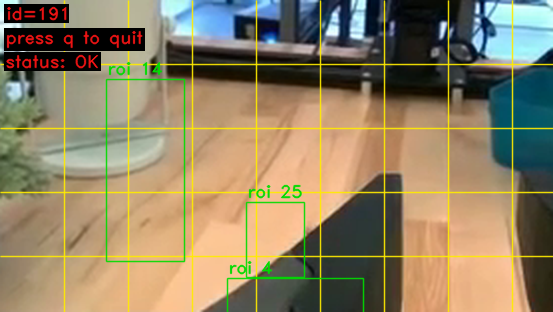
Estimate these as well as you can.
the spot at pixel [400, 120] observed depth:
67.4 cm
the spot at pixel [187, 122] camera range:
68.3 cm
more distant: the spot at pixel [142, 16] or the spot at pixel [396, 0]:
The spot at pixel [396, 0]
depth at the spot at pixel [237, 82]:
79.8 cm
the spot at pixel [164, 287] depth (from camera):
42.9 cm
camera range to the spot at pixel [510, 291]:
40.3 cm
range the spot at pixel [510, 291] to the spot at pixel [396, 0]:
39.6 cm
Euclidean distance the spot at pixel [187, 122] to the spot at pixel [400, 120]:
21.8 cm
